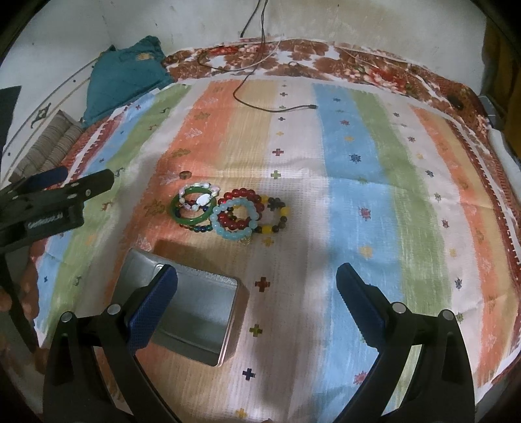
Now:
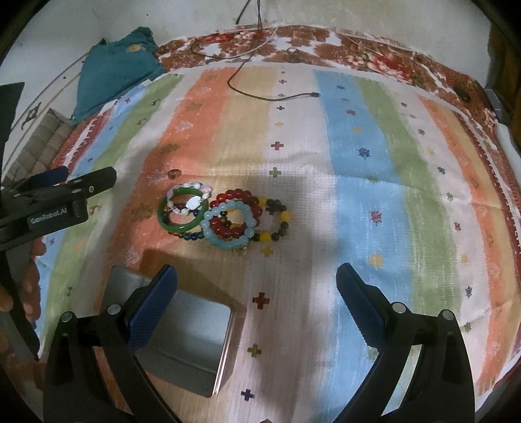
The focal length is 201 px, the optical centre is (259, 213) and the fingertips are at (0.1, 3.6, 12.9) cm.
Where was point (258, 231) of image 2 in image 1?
[260, 224]
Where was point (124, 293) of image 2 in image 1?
[137, 279]
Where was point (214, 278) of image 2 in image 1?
[220, 264]
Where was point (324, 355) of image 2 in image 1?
[320, 333]
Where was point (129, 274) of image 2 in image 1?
[144, 260]
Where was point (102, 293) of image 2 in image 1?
[115, 279]
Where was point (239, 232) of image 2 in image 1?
[243, 224]
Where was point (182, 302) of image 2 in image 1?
[190, 286]
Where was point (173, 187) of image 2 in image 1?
[185, 186]
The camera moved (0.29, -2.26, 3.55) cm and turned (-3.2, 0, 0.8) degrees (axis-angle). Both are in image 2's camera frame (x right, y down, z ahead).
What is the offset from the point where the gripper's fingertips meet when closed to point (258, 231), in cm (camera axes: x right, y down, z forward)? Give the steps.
In image 1: (260, 224)
Lens distortion: small
With the camera's turn undone = (260, 224) rotated by (3.2, 0, -0.8) degrees = (260, 213)
Shift in y = 213 − 231 = -18 px
Pixels from centre = 213 − 213 = 0 px
Depth = (focal length × move down − pixels from centre × move ahead) / shift = (201 × (-2.26) − 0 × 3.55) / (-18) = (-454.26 − 0) / (-18) = -454.26 / (-18) = 25.2 cm
Right of the camera = (x − centre x) × depth / focal length = (258 − 259) × 25.2 / 201 = -0.1 cm
Down from the camera = (y − centre y) × depth / focal length = (231 − 213) × 25.2 / 201 = 2.3 cm
Offset = (right, down, depth) − fingertips = (-0.1, 2.3, 25.2) − (0.1, 3.6, 12.9) = (-0.2, -1.3, 12.3) cm
Is that point where the fingertips would close? no
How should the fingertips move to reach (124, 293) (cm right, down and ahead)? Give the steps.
In image 1: (137, 279)
Lens distortion: too large to triangulate
Depth ≈ 15.3 cm
Right of the camera ≈ -13.4 cm
Down from the camera ≈ 8.0 cm
Offset = (right, down, depth) − fingertips = (-13.4, 8.0, 15.3) − (0.1, 3.6, 12.9) = (-13.5, 4.4, 2.4) cm
Is that point where the fingertips would close? no
